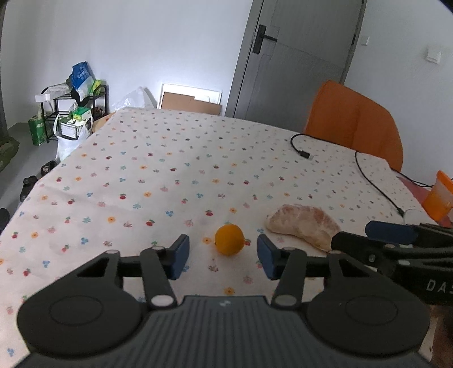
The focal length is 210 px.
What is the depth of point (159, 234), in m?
0.175
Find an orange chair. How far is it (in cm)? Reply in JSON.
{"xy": [357, 124], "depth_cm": 65.2}
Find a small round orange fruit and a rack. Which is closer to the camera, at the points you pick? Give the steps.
Small round orange fruit: pixel (229, 239), depth ≈ 16.4 cm
Rack: pixel (106, 98), depth ≈ 145.5 cm
Depths: 16.4 < 145.5
Answer: small round orange fruit
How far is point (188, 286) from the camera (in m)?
0.144
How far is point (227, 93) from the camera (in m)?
1.522
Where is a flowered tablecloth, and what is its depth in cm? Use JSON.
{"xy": [170, 175], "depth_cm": 24.1}
